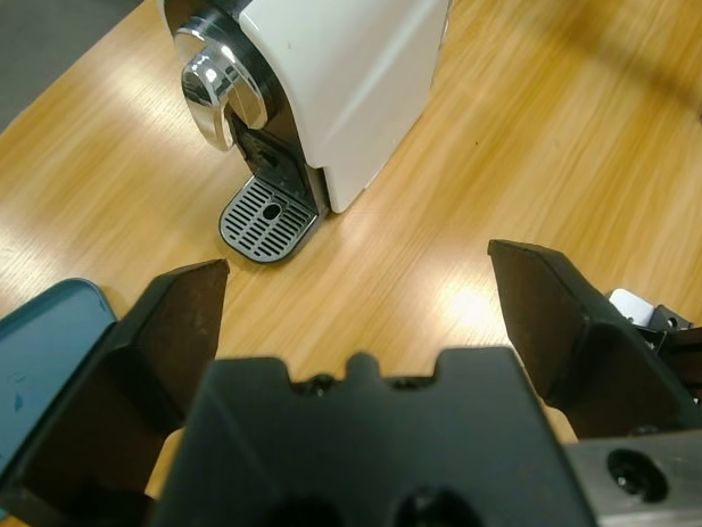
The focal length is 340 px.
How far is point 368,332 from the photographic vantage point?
0.329m

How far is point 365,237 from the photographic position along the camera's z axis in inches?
14.21

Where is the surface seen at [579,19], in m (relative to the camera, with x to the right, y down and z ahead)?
(0.302, -0.321, 0.448)

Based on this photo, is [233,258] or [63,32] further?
[63,32]

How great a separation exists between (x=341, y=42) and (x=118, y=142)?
34.0 centimetres

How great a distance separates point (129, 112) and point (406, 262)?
1.252ft

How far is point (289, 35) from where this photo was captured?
0.178 m

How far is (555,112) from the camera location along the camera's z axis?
402mm

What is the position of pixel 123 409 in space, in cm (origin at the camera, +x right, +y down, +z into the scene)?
(-5.0, 3.2, 7.3)

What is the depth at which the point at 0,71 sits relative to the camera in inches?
59.58

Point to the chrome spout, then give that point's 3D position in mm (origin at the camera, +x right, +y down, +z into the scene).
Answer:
(215, 85), at (-75, -98, 196)

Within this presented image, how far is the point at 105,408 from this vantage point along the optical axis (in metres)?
0.068

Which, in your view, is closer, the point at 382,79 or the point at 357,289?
the point at 382,79

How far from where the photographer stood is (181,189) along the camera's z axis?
388mm

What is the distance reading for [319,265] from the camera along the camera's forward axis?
1.158ft

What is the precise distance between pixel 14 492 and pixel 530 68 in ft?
1.771

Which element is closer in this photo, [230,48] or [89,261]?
[230,48]

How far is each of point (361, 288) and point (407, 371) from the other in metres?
0.093
